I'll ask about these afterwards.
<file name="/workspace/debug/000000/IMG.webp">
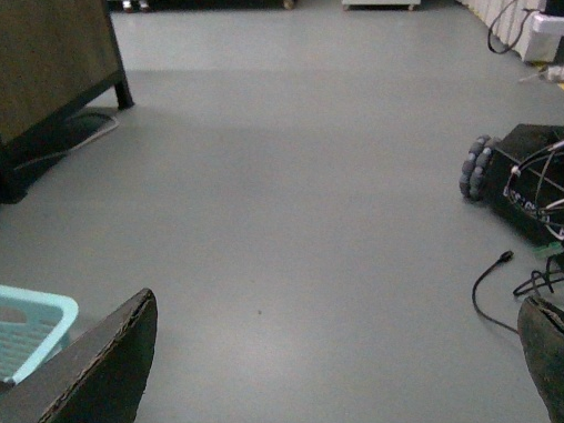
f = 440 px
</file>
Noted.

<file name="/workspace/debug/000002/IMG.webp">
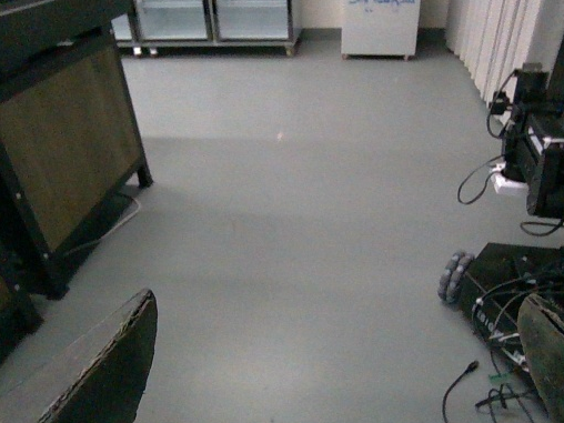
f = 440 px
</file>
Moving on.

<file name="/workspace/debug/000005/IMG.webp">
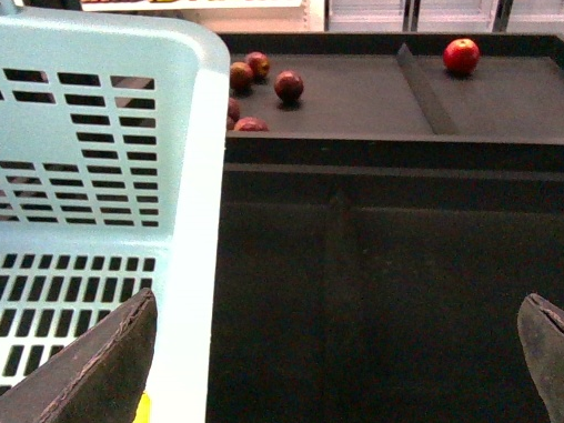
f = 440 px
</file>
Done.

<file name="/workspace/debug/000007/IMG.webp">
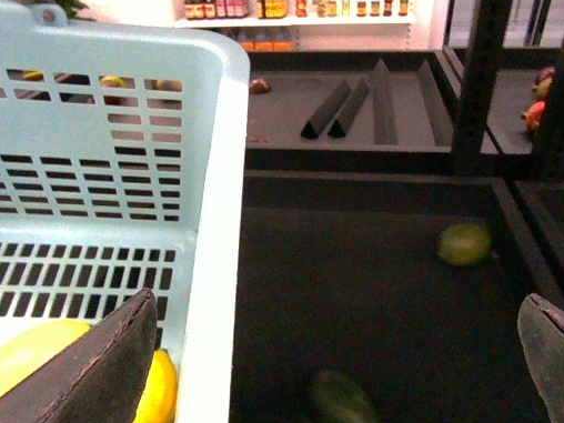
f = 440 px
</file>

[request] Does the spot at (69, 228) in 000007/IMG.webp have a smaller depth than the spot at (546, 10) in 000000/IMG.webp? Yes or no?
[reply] yes
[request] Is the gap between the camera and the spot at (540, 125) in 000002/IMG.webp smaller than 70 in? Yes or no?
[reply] yes
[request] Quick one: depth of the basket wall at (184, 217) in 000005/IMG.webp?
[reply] 7.4 in
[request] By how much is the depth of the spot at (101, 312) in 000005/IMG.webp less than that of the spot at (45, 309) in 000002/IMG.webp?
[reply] 32.8 in
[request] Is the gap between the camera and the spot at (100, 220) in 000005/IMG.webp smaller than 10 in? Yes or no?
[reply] no
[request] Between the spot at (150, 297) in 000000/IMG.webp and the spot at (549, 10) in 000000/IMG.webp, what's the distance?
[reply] 41.8 in
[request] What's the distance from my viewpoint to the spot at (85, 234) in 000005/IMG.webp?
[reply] 15.0 in
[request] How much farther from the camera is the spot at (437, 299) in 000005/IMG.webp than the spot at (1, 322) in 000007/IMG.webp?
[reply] 9.4 in
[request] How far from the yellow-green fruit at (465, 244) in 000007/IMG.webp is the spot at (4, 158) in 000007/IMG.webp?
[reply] 24.0 in
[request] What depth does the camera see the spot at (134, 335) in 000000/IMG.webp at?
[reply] 3.4 in
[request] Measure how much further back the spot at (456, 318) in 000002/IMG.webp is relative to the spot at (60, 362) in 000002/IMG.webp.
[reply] 40.3 in
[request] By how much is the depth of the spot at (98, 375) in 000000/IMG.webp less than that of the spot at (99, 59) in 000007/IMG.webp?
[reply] 8.4 in
